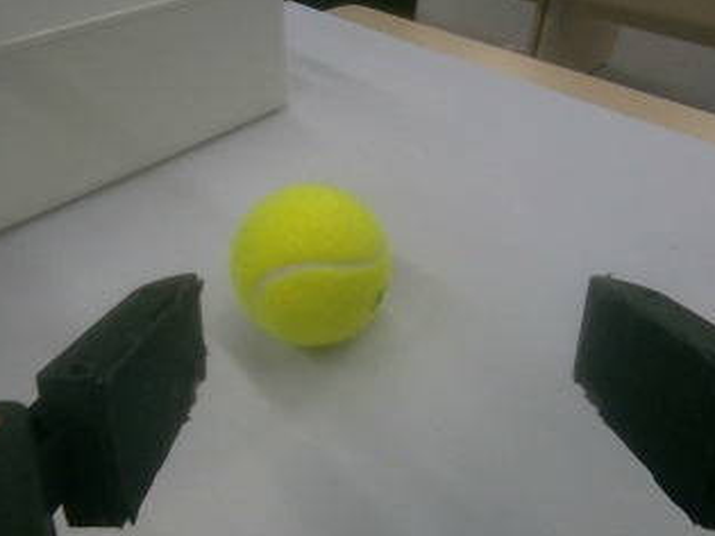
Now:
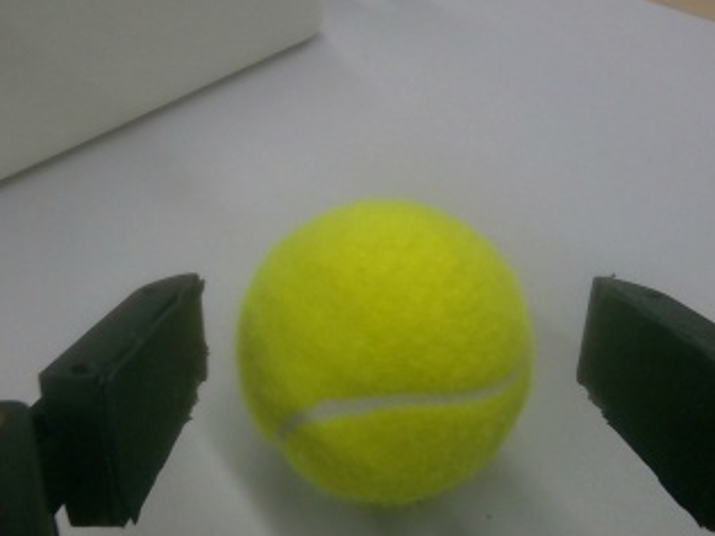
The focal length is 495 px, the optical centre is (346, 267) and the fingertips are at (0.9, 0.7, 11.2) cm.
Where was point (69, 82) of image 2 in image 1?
[114, 133]
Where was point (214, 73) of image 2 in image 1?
[211, 131]
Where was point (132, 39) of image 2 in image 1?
[157, 105]
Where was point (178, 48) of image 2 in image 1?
[187, 113]
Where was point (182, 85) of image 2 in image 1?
[189, 138]
